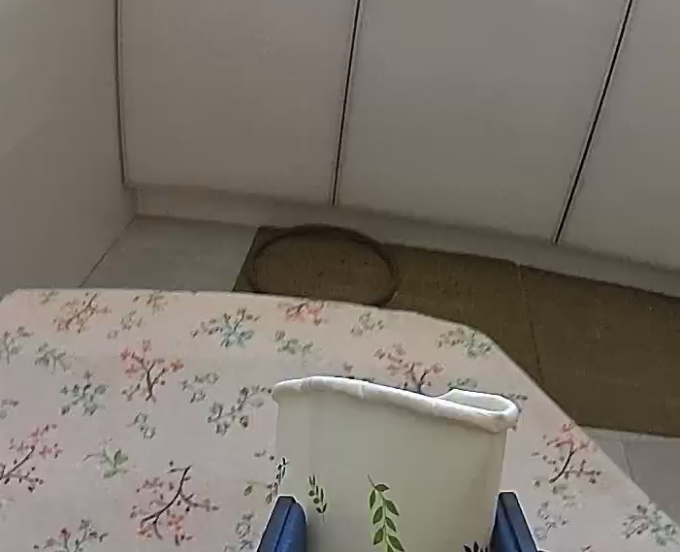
What depth does the camera see the surface at column 139, row 490 at in cm? 35.3
What's the camera-distance offset of the surface at column 299, row 92 beyond the surface at column 548, row 439 in cm? 51.2
i need the depth for the surface at column 262, row 22
(in cm) 88.0
Is the surface at column 323, row 101 nearer to the camera than the surface at column 47, row 108, or the other way round? surface at column 47, row 108
Find the distance between the surface at column 101, row 196 and the camera. (in cm) 99.1
